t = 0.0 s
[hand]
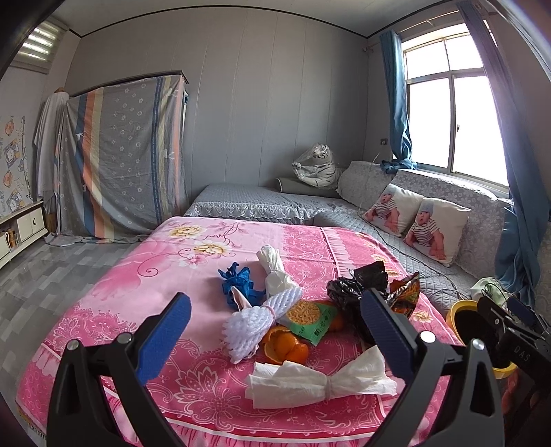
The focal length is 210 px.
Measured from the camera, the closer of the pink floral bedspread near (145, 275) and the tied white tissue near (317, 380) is the tied white tissue.
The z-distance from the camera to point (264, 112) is 215.7 cm.
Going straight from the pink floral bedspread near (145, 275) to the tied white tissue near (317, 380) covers 37.1 cm.
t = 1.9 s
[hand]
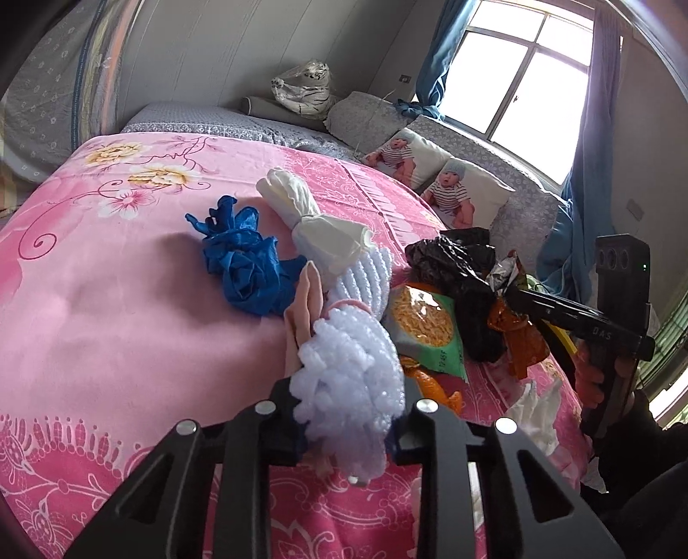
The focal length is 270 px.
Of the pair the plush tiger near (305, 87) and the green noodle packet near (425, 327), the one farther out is the plush tiger.
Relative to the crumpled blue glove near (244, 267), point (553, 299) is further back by 2.7 cm.
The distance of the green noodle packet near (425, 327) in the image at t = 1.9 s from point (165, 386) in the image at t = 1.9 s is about 15.2 cm.
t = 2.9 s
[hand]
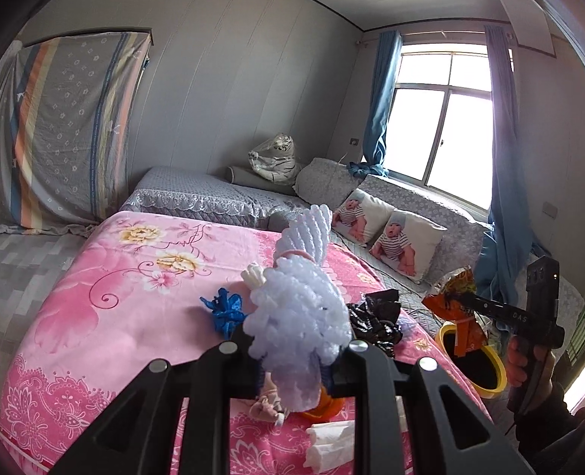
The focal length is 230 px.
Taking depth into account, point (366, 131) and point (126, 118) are 207.9 cm apart.
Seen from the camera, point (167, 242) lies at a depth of 46.4 cm.
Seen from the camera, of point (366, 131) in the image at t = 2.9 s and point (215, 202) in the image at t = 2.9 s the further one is point (366, 131) in the image at t = 2.9 s.
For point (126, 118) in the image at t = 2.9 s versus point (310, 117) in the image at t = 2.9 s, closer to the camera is point (126, 118) in the image at t = 2.9 s.
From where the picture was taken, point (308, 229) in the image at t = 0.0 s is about 68.7 cm away.
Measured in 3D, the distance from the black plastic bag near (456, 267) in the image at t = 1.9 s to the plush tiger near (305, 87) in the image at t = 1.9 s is 214.6 cm.
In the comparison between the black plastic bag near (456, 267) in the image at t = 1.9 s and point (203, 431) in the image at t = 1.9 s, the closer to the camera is point (203, 431) in the image at t = 1.9 s.
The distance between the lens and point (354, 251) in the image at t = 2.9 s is 127.6 cm.
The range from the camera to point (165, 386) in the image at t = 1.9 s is 10.4 cm.
